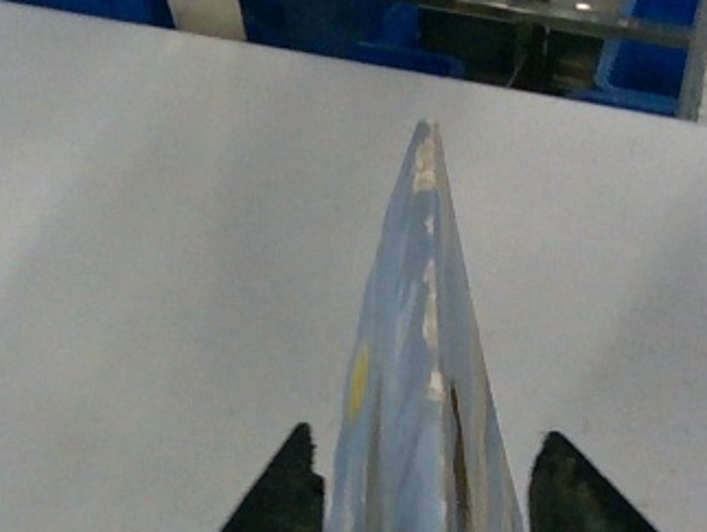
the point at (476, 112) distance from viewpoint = 35 cm.
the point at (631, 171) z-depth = 33 cm.
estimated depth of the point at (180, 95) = 37 cm.
